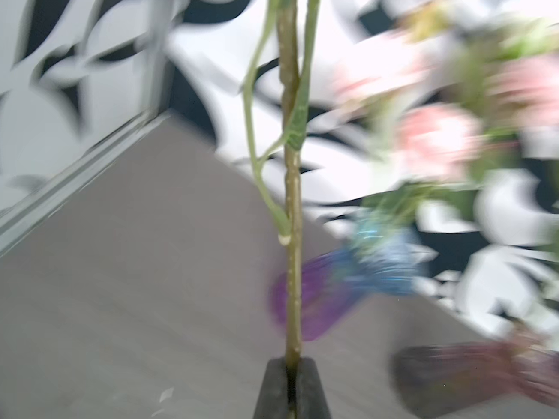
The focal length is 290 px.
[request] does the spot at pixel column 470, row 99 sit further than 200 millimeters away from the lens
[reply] yes
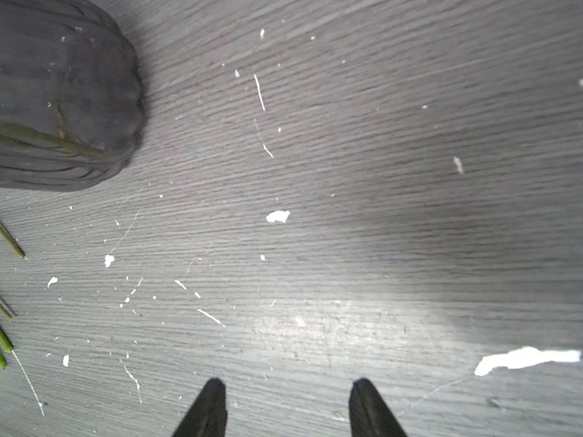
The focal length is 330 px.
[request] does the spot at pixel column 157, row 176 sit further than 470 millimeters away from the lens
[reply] no
